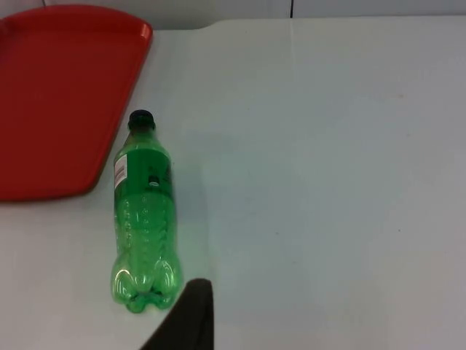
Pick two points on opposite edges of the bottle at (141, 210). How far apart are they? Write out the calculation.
Physical size ≈ 5.7 cm
Edges: (114, 213), (175, 208)
Size in pixels = sqrt((175 - 114)^2 + (213 - 208)^2) = 61 px
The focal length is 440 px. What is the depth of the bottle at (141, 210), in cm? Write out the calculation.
Depth = focal length * physical size / size in pixels = 440 * 5.7 / 61 = 41.1 cm
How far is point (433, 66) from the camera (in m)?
0.63
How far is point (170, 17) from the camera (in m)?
0.72
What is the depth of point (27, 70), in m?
0.64
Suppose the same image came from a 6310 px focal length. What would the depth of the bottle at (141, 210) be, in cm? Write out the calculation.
Depth = focal length * physical size / size in pixels = 6310 * 5.7 / 61 = 589.6 cm
